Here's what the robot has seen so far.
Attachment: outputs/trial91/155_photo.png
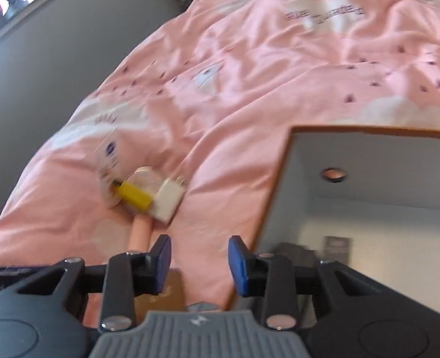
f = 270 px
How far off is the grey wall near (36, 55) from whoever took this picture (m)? 1.143 meters
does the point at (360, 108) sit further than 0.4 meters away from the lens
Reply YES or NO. NO
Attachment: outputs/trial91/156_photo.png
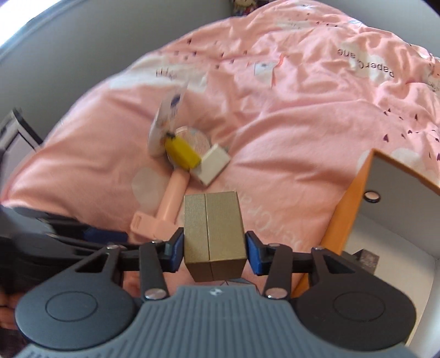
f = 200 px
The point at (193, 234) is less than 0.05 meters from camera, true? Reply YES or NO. NO
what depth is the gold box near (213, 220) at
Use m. 0.127 meters
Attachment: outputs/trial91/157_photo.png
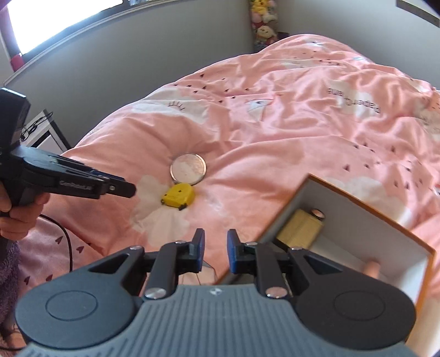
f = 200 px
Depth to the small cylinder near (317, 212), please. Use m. 0.271 meters
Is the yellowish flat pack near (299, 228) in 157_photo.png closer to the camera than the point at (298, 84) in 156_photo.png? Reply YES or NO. YES
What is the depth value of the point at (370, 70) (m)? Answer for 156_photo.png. 0.343 meters
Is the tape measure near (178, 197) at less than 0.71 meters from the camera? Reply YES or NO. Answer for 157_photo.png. YES
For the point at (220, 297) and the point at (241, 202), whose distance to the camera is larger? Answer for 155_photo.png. The point at (241, 202)
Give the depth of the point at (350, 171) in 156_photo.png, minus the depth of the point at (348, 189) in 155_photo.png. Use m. -0.043 meters
